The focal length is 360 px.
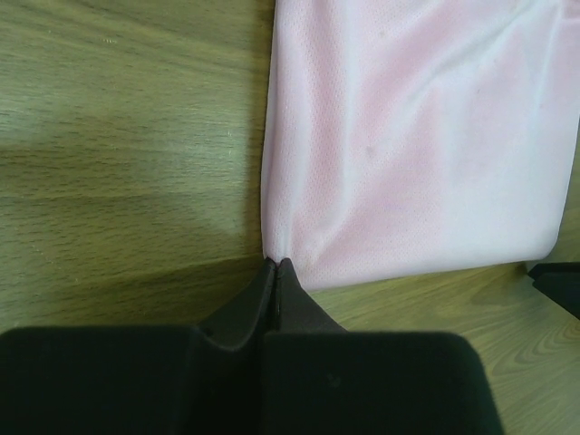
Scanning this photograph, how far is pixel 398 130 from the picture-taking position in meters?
0.17

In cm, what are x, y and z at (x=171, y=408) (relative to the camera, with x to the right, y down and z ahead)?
(-1.1, 1.6, 3.1)

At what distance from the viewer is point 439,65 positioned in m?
0.18

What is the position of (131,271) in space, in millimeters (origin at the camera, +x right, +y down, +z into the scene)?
(-56, 17, 123)

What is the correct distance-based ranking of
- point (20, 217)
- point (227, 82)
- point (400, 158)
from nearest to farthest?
point (20, 217), point (227, 82), point (400, 158)

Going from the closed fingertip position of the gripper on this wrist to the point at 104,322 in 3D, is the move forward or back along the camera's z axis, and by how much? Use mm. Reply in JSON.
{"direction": "back", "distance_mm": 28}

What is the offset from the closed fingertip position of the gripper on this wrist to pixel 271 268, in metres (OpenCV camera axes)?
(-0.001, -0.002, -0.019)

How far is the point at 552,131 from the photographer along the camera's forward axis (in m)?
0.26

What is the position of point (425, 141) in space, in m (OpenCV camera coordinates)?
(0.070, -0.042, 0.185)

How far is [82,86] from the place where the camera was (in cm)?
10.8

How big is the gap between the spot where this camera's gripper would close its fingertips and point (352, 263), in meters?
0.04

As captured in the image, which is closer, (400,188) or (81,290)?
(81,290)

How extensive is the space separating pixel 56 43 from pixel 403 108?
0.14 m

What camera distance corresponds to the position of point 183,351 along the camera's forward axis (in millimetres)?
34

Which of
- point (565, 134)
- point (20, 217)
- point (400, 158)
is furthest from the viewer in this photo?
point (565, 134)

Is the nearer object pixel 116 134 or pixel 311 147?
pixel 116 134

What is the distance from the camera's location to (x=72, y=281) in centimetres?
11.4

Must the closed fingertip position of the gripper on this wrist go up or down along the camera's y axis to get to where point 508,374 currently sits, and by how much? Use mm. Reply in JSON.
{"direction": "down", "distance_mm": 107}

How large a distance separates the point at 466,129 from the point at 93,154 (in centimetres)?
19.1

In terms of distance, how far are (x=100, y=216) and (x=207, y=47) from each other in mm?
70

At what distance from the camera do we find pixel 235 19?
5.15 inches

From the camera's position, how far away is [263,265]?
0.14 metres

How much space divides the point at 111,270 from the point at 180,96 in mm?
65

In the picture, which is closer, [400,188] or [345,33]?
[345,33]

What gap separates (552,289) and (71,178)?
292 mm

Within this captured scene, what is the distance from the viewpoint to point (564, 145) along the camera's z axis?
0.886ft
